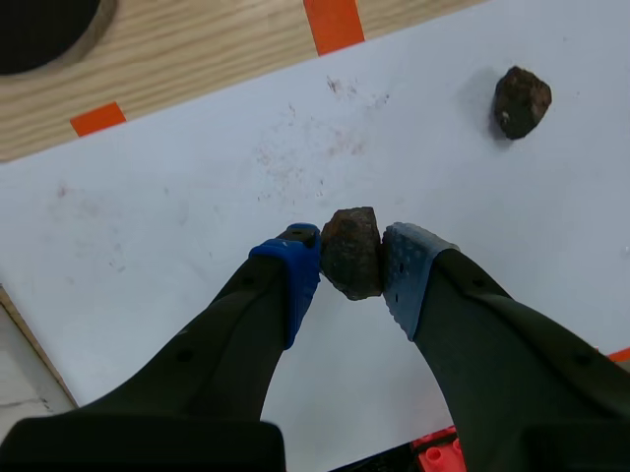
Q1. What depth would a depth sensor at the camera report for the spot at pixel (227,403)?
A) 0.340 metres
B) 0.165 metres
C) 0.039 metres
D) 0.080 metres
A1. D) 0.080 metres

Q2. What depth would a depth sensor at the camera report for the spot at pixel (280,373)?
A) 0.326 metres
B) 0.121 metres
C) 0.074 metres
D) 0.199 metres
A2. D) 0.199 metres

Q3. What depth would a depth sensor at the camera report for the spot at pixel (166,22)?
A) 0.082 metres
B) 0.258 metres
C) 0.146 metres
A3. C) 0.146 metres

